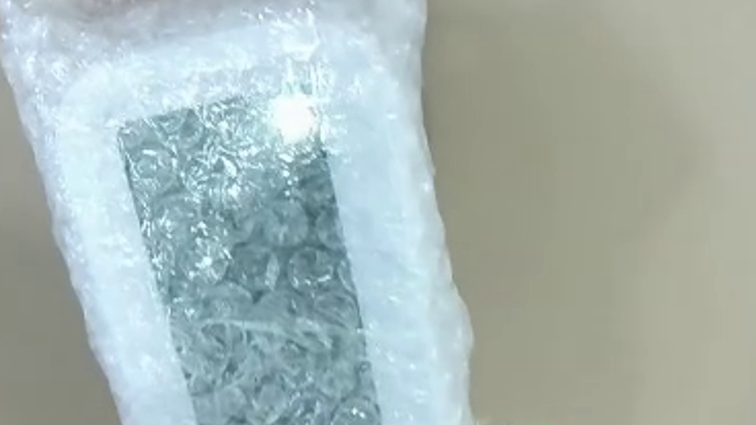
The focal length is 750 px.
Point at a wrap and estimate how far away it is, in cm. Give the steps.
Location: (263, 306)
Edge pixels: (83, 304), (444, 254)
Apparent span = sqrt((444 - 83)**2 + (304 - 254)**2) = 364 px
True span ~ 7.6 cm
Distance = focal length * true span / apparent span = 750 * 7.6 / 364 = 15.7 cm
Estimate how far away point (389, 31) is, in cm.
13.7
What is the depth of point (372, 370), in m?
0.16
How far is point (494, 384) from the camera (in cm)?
21.5
